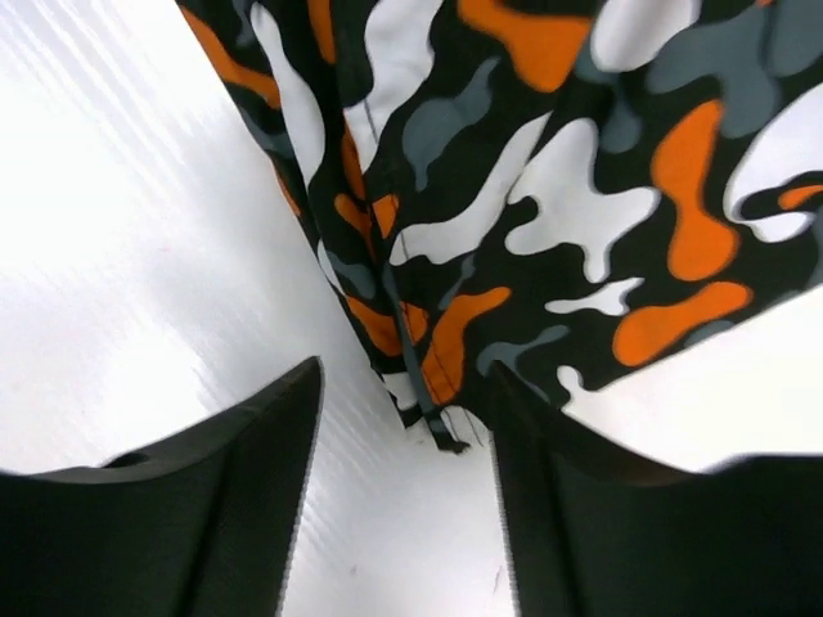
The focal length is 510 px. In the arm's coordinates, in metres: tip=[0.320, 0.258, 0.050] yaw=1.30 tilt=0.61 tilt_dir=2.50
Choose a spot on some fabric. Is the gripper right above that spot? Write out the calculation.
Fabric: at (567, 192)
Where the gripper would land: (391, 344)
Gap right in the image ≈ 0.059 m
Gap up in the image ≈ 0.049 m
Image right, in the arm's axes = (cos(yaw), sin(yaw)) = (cos(1.30), sin(1.30)) = (0.267, 0.964)
Image up, in the arm's axes = (-sin(yaw), cos(yaw)) = (-0.964, 0.267)
Move = gap right × image right + gap up × image up = 0.059 × (0.267, 0.964) + 0.049 × (-0.964, 0.267) = (-0.031, 0.070) m
Goal = tip + move = (0.320, 0.258) + (-0.031, 0.070) = (0.289, 0.328) m
Length of the move = √((-0.031)² + 0.070²) = 0.077 m
Lined up (within 0.02 m)? 0.077 ≥ 0.02, so no
